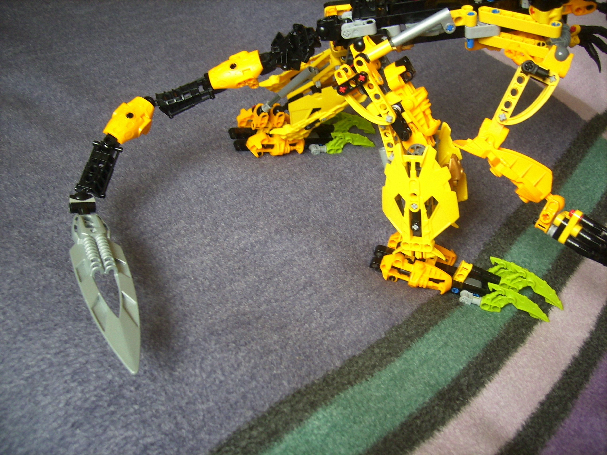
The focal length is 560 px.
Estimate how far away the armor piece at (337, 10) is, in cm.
41.5
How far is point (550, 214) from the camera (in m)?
0.326
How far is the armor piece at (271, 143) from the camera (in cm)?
56.0
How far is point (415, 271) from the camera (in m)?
0.426
